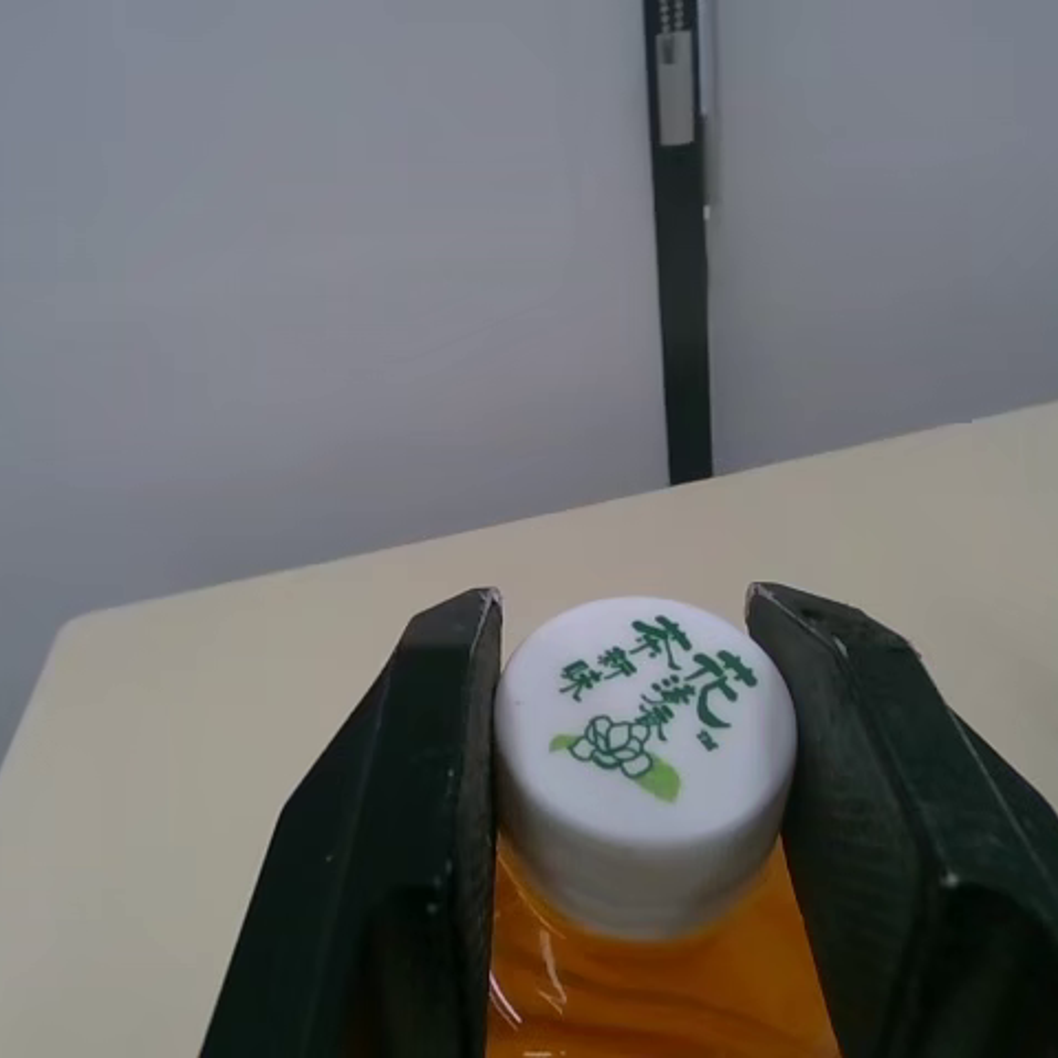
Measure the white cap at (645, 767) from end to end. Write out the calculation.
Real span ≈ 3.2 cm
Edges: (645, 598), (645, 937)
Apparent span = 937 − 598 = 339 px
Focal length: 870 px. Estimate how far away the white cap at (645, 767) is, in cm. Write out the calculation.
Distance from the camera = focal length × real span ÷ apparent span = 870 × 3.2 ÷ 339 = 8.2 cm
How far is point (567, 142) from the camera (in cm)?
64.7
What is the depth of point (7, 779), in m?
0.49
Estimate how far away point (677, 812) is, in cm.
7.2
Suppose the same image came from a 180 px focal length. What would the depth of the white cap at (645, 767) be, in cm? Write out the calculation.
Distance from the camera = focal length × real span ÷ apparent span = 180 × 3.2 ÷ 339 = 1.7 cm
